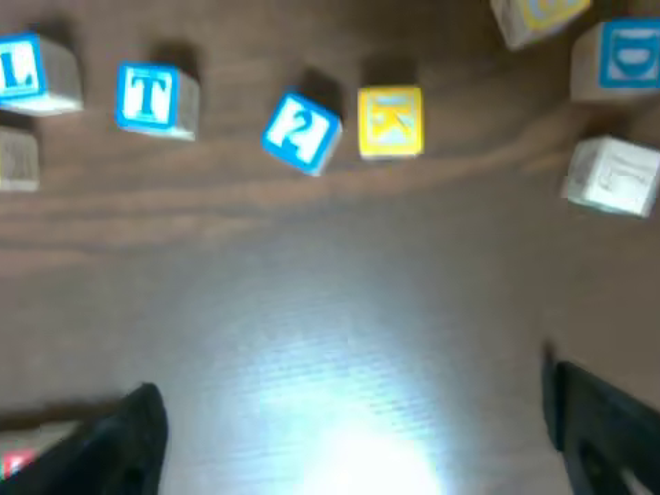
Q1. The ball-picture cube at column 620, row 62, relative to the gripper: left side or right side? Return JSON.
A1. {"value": "right"}

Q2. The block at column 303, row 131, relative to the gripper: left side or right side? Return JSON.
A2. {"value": "left"}

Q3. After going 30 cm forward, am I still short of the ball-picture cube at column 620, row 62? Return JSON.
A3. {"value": false}

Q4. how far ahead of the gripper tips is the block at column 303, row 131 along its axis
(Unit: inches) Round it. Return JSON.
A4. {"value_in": 6}

